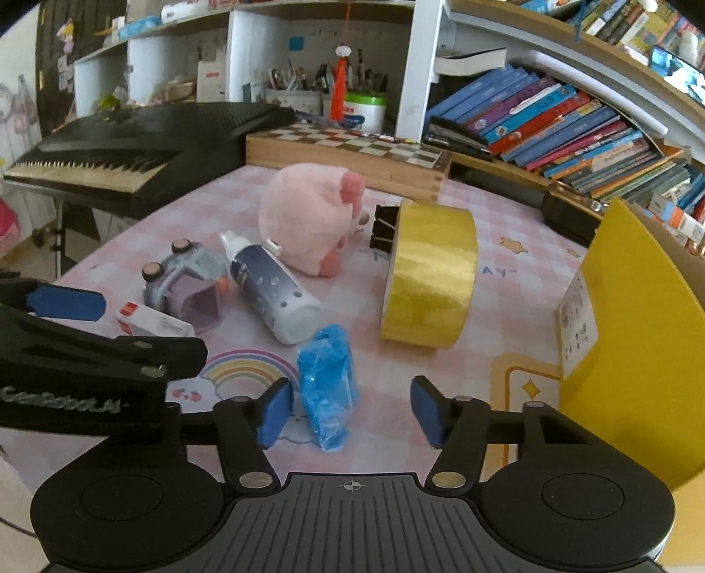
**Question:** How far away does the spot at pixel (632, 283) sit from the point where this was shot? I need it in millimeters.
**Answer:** 135 mm

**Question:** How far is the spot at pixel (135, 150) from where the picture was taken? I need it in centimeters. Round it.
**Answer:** 44 cm

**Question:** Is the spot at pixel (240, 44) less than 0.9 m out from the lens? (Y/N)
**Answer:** Y

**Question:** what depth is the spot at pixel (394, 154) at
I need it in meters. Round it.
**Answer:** 0.39 m

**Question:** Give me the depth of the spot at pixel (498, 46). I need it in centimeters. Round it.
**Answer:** 49 cm

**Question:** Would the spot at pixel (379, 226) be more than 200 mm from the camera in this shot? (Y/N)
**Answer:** Y

